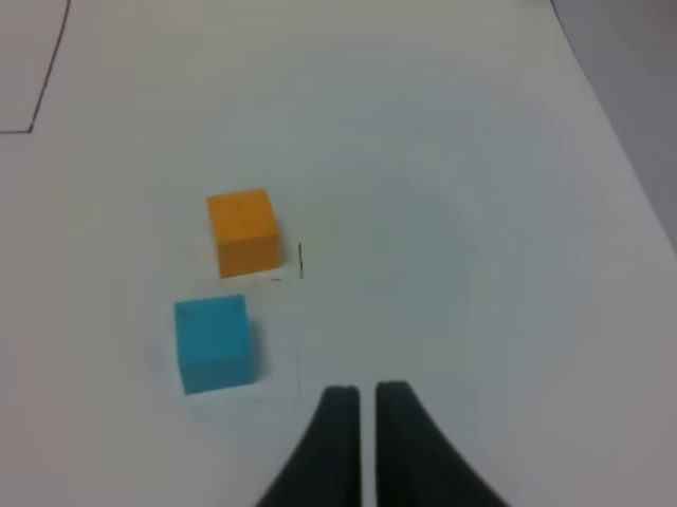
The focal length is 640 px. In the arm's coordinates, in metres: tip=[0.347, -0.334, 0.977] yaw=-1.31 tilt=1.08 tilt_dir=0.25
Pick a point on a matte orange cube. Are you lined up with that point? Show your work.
Matte orange cube: pixel (244, 230)
Spot straight below the gripper: below the picture
Offset right in the picture ≈ -0.059 m
Offset up in the picture ≈ 0.219 m
Picture right, in the arm's axes = (cos(yaw), sin(yaw)) = (cos(-1.31), sin(-1.31)) = (0.258, -0.966)
Picture up, in the arm's axes = (-sin(yaw), cos(yaw)) = (0.966, 0.258)
Move = offset right * picture right + offset up * picture up = -0.059 * (0.258, -0.966) + 0.219 * (0.966, 0.258) = (0.196, 0.113) m
Goal = tip + move = (0.347, -0.334) + (0.196, 0.113) = (0.543, -0.221) m
Length of the move = sqrt(0.196^2 + 0.113^2) = 0.226 m
Lined up (within 0.02 m)? 0.226 >= 0.02, so no
